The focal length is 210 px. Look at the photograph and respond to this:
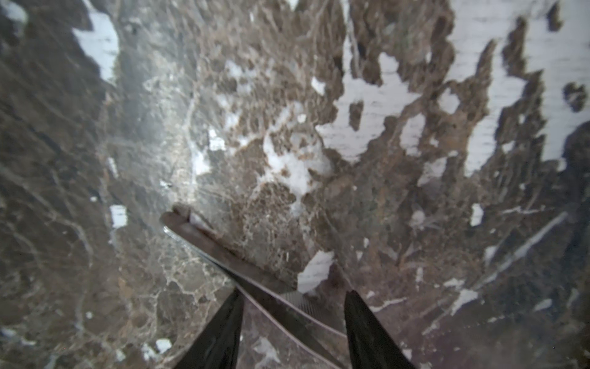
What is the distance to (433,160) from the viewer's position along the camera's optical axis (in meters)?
0.087

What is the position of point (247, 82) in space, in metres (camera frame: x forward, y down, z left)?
(0.071, -0.033, 0.016)

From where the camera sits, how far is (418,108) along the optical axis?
80mm

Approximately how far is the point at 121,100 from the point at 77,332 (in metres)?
0.099

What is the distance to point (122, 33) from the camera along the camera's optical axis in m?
0.063

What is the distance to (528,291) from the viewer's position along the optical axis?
0.118 meters

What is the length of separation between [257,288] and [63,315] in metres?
0.084

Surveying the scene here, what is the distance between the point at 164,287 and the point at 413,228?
4.53 inches

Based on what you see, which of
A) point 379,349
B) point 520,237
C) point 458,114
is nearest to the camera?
point 379,349

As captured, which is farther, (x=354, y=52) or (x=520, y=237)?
(x=520, y=237)

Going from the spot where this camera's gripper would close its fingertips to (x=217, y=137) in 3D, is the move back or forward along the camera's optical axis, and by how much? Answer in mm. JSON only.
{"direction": "back", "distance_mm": 19}

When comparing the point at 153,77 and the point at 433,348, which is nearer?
the point at 153,77

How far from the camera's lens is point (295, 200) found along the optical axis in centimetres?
8.5

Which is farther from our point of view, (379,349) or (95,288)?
(95,288)

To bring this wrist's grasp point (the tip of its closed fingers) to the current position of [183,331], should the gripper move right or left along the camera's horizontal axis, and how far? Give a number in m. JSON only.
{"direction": "left", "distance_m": 0.051}

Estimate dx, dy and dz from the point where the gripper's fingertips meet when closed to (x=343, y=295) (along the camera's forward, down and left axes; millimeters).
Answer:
(9, 1, -26)

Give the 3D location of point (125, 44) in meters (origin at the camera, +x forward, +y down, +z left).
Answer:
(0.064, -0.041, 0.052)

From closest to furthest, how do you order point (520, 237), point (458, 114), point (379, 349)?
point (379, 349), point (458, 114), point (520, 237)

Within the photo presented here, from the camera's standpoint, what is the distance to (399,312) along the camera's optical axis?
0.364 ft

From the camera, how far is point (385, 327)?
0.371ft

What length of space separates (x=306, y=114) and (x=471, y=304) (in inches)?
5.32

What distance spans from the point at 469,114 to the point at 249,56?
88 millimetres

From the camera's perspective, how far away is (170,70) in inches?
2.64

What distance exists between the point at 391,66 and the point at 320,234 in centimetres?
6.7

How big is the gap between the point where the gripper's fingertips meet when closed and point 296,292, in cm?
0.5

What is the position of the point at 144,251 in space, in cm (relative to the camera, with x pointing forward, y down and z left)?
(8.4, 2.5, 6.1)

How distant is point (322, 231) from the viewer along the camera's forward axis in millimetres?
91
